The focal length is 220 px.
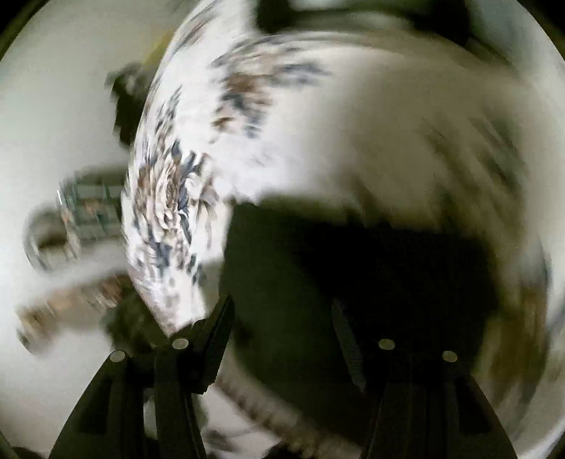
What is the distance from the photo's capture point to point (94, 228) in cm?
105.1

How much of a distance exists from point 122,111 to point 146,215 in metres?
1.110

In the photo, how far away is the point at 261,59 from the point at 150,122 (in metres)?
0.390

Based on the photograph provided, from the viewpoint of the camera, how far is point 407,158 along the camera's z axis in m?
0.186

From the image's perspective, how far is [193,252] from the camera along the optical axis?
37.2 centimetres

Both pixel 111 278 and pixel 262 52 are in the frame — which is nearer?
pixel 262 52

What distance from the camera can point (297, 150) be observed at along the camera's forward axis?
24.8cm

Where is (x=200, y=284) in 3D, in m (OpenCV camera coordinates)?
(-0.147, 0.097, 0.370)

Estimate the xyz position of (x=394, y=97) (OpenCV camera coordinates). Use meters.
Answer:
(0.116, -0.141, 0.184)

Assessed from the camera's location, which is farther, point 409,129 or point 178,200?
point 178,200

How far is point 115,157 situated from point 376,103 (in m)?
1.752

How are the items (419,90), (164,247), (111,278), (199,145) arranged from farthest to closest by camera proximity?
(111,278), (164,247), (199,145), (419,90)

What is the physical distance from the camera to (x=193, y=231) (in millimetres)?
366

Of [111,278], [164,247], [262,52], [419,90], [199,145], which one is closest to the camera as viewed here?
[419,90]

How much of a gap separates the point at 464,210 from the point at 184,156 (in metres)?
0.427

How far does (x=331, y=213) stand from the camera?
23.3cm

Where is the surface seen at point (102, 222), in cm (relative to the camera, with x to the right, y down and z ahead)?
(-113.7, -6.3, 107.2)

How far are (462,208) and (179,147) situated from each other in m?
0.452

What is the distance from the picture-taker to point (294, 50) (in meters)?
0.235

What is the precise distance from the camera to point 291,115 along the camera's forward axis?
0.249 m

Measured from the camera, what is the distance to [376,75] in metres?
0.190
